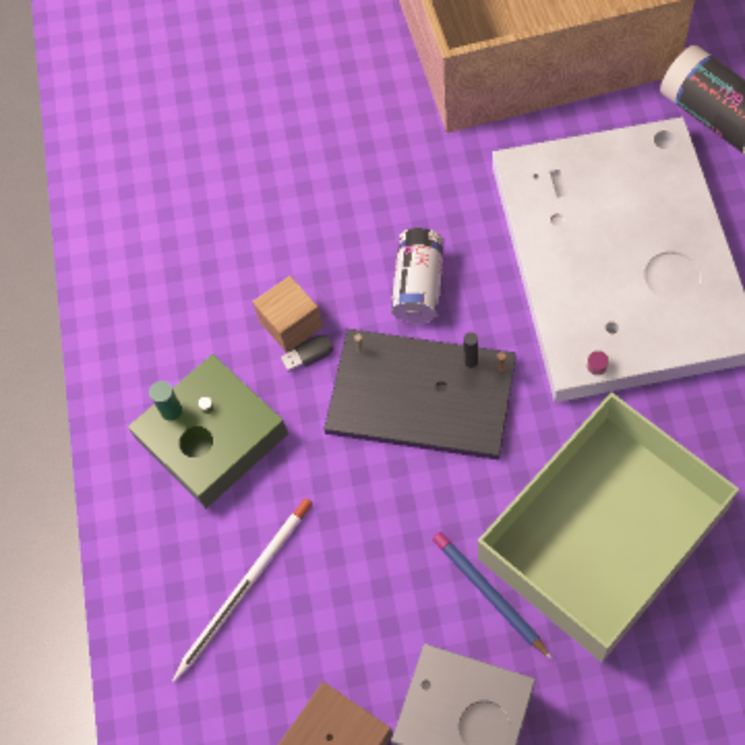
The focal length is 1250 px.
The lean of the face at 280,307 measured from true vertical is 90°.
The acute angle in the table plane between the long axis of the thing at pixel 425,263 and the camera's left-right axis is 84°.
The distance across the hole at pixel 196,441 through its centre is 2 centimeters.
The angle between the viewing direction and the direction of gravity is 26°.
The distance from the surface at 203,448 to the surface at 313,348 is 10 centimeters.
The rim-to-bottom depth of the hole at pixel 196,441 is 2 centimeters.
